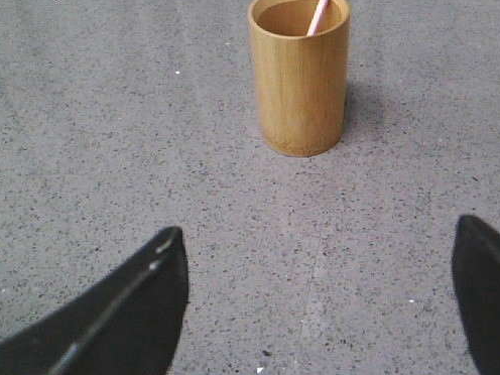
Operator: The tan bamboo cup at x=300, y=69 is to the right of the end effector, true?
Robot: No
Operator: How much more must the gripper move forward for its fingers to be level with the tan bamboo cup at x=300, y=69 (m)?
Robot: The tan bamboo cup at x=300, y=69 is 0.269 meters ahead.
